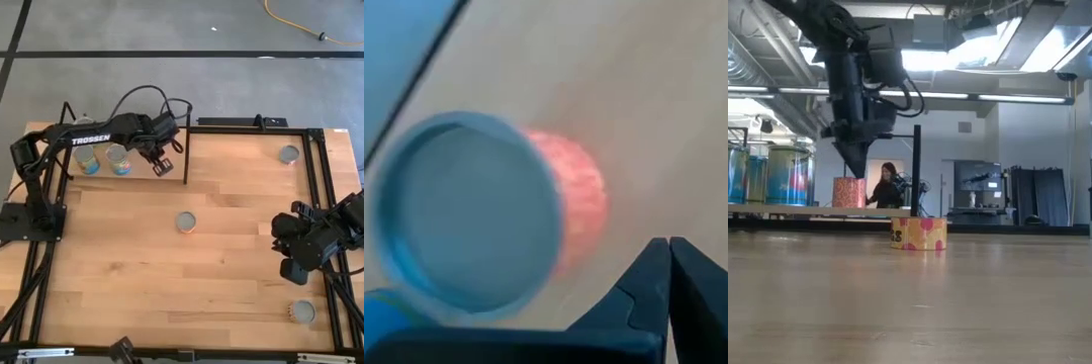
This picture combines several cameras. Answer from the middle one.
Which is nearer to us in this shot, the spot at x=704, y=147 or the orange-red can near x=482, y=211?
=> The nearer to the camera, of the spot at x=704, y=147 and the orange-red can near x=482, y=211, is the orange-red can near x=482, y=211.
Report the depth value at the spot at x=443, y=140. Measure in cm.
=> The range from the camera to the spot at x=443, y=140 is 12.9 cm.
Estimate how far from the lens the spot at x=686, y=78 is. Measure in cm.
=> The distance between the lens and the spot at x=686, y=78 is 14.9 cm.
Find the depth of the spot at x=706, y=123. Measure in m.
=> Along the camera's viewing axis, the spot at x=706, y=123 is 0.147 m out.
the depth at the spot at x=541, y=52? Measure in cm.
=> The spot at x=541, y=52 appears at a camera distance of 17.3 cm.
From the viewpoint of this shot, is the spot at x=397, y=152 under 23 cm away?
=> yes
